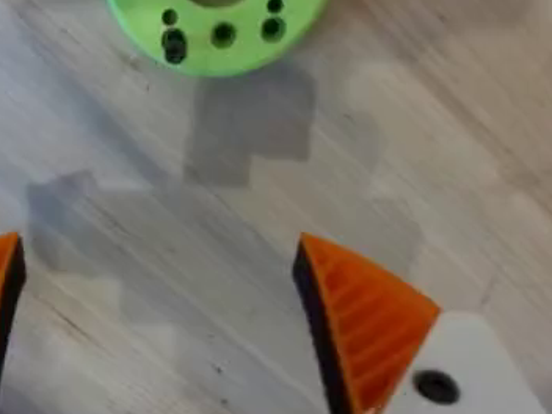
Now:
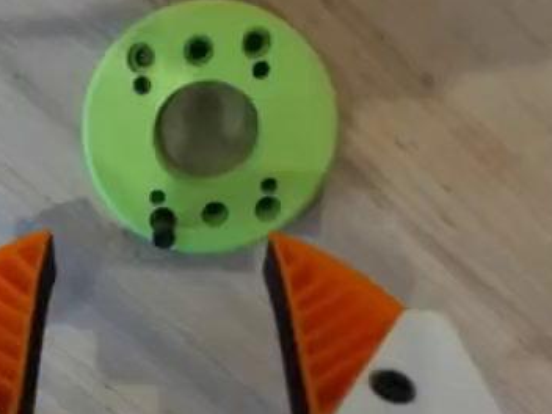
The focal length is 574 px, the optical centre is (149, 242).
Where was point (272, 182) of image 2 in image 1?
[277, 2]
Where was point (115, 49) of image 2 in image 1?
out of view
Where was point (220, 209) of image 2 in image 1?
[228, 32]
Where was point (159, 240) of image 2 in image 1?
[170, 60]
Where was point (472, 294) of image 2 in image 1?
[461, 127]
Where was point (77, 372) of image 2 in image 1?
[89, 210]
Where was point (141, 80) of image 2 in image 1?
out of view
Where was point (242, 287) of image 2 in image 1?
[246, 122]
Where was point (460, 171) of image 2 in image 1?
[454, 0]
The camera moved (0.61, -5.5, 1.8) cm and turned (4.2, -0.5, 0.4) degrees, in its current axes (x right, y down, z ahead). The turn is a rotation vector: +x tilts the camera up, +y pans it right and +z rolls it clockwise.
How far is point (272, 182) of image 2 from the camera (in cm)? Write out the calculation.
Match in image 1: (277, 2)
Lens distortion: small
With the camera's turn undone = (277, 2) rotated by (-4.2, 0.5, -0.4) degrees = (277, 49)
Shift in y = 49 - 182 = -133 px
Pixels from centre = 49 - 242 = -193 px
Depth = (focal length × move down - pixels from centre × move ahead) / shift = (574 × (-5.5) - (-193) × 1.8) / (-133) = (-3157 - (-347.4)) / (-133) = -2809.6 / (-133) = 21.1 cm
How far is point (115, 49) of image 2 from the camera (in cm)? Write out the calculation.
Match in image 1: out of view, so can't triangulate
Depth by eye ≈ 19.3 cm
